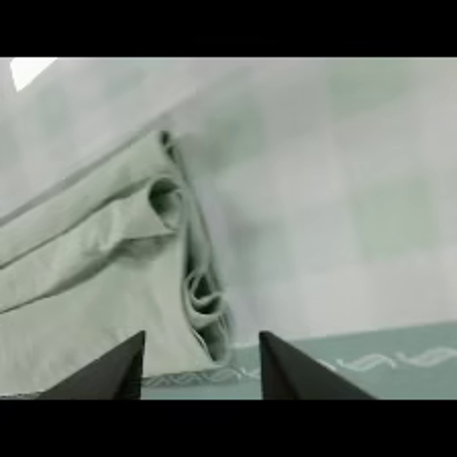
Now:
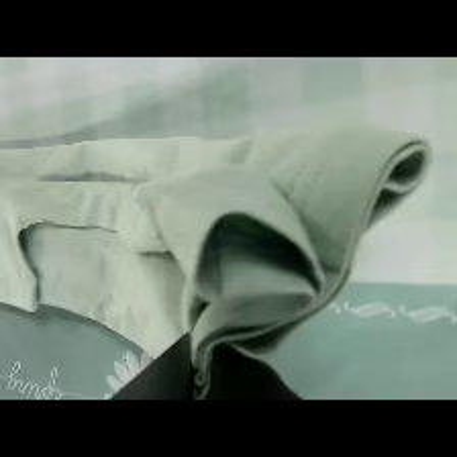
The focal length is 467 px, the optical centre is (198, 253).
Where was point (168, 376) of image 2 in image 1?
on the gripper
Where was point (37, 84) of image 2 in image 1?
out of view
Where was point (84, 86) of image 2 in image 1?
out of view
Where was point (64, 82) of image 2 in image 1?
out of view
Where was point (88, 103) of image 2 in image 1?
out of view
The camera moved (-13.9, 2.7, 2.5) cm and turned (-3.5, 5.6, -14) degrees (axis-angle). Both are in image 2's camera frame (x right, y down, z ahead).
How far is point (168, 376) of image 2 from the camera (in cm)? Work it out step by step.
In image 1: it moves with the camera, so can't triangulate
Depth ~ 14.5 cm
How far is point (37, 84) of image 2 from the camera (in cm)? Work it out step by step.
In image 1: out of view, so can't triangulate
Depth ~ 45.3 cm
